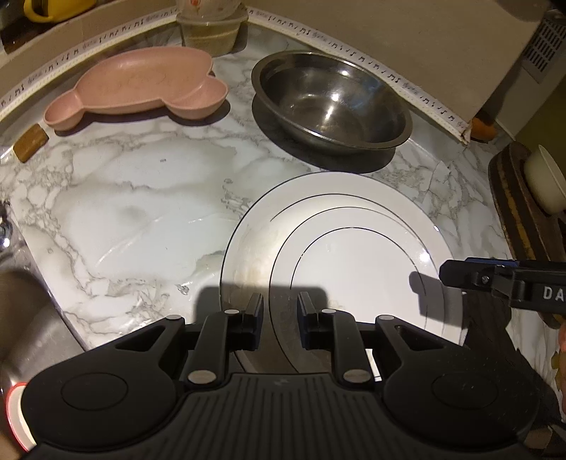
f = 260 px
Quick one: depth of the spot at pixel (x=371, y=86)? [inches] 11.8 in.
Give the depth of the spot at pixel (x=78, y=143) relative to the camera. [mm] 229 mm.
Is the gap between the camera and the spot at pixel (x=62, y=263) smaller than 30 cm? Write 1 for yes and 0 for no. 1
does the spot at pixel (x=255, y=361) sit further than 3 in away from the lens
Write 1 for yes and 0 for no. 1
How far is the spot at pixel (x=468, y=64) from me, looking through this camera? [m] 0.213 m.
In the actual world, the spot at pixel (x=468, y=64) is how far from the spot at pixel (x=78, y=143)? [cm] 48.0 cm.
